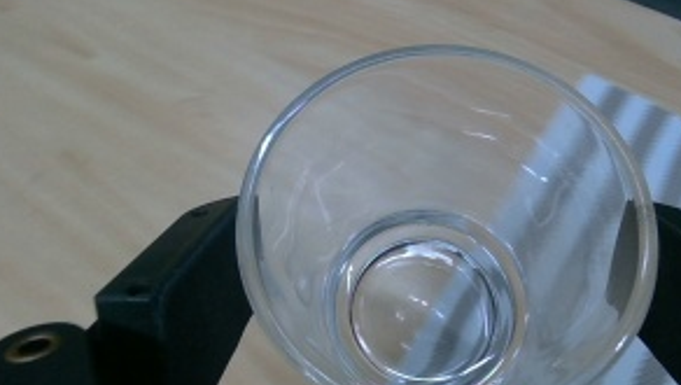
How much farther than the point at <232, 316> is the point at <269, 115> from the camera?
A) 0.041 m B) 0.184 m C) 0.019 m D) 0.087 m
B) 0.184 m
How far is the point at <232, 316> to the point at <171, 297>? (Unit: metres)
0.021 m
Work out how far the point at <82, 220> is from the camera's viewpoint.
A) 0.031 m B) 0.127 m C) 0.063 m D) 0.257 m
D) 0.257 m
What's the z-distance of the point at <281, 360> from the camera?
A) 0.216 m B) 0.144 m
A) 0.216 m
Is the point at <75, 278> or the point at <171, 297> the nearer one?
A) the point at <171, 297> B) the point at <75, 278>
A) the point at <171, 297>
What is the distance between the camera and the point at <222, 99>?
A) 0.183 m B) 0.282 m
B) 0.282 m
